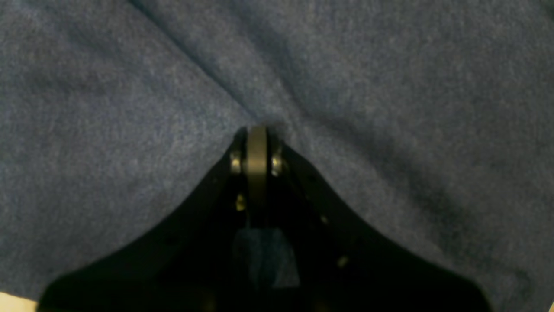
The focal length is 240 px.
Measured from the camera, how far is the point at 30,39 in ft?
0.337

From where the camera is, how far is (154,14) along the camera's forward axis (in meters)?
0.106

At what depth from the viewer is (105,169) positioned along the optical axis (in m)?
0.115

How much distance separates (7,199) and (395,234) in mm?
191

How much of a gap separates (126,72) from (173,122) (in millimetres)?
32

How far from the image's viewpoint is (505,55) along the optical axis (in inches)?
4.41

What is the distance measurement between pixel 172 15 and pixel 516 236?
195 mm

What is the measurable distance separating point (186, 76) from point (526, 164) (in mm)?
170

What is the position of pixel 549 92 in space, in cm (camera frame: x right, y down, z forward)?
(13.1, -3.0, 11.1)

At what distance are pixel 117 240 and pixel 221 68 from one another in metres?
0.099

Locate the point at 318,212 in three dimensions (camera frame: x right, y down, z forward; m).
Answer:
(0.012, 0.016, 0.067)

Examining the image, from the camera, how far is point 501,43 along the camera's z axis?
0.366 ft

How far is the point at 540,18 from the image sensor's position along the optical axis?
0.108 meters

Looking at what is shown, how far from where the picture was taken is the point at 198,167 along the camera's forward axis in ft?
0.382

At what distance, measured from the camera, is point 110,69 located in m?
0.111

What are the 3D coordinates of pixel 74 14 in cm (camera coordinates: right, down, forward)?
(-8.9, -6.2, 10.3)

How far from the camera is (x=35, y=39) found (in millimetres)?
103

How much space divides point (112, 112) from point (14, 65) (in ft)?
0.145
